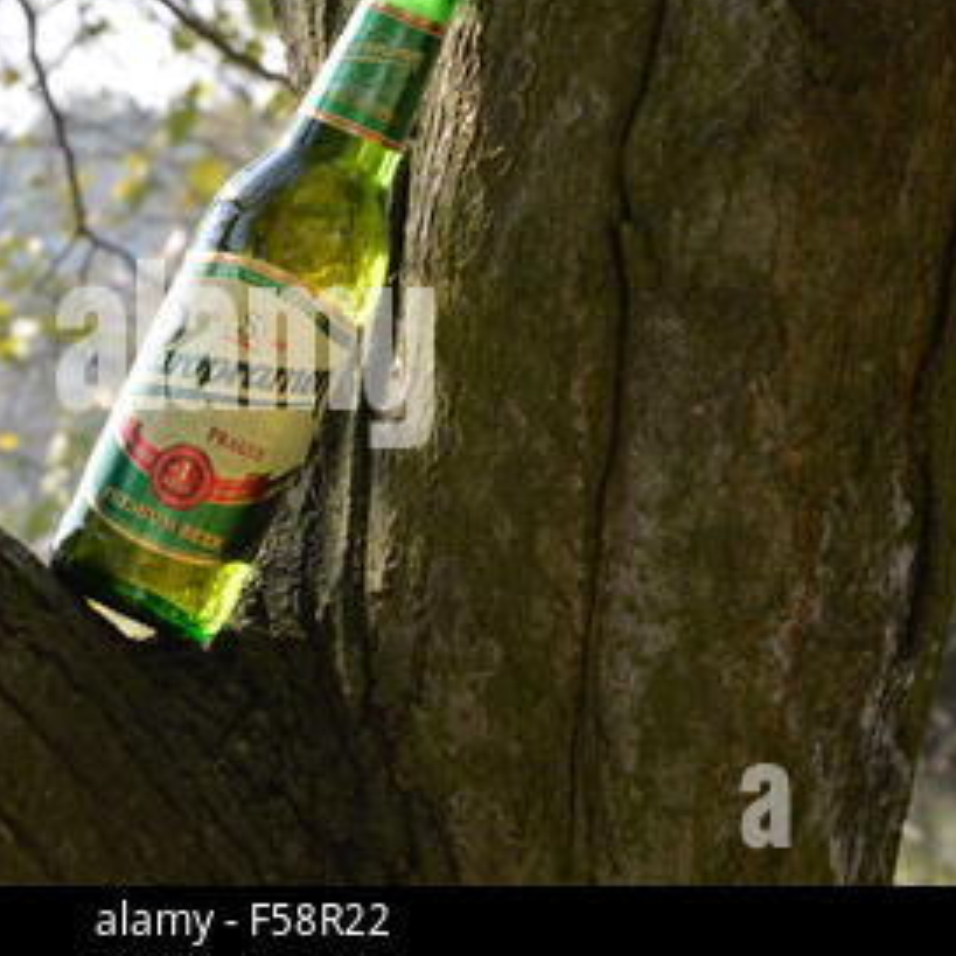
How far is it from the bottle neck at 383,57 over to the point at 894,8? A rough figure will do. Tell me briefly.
approx 0.16 metres

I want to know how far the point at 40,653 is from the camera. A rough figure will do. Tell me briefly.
Somewhere near 0.78 metres.

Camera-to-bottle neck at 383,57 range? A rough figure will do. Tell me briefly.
Roughly 0.84 metres.

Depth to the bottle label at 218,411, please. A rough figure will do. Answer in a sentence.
It's roughly 0.82 metres from the lens.

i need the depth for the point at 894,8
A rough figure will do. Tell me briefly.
0.77 metres.

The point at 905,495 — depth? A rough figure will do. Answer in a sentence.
That's 0.79 metres.

